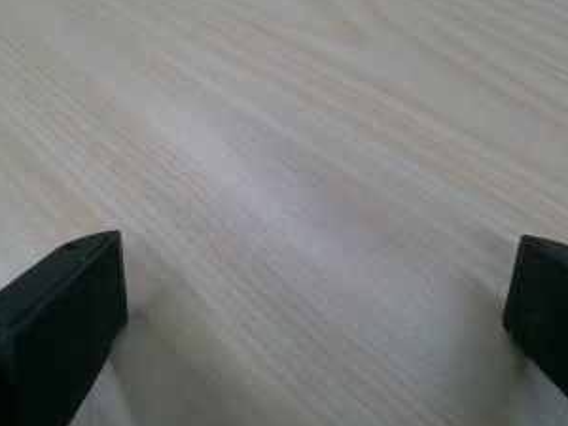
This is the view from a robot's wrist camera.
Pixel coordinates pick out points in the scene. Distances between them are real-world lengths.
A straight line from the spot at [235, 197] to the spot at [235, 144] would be 1.8 centimetres long.
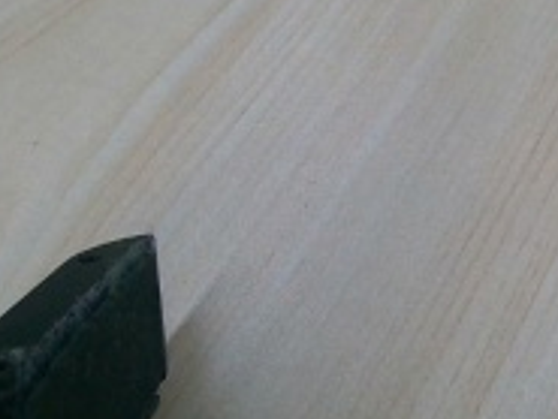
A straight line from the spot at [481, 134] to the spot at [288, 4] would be 5.1 centimetres long.
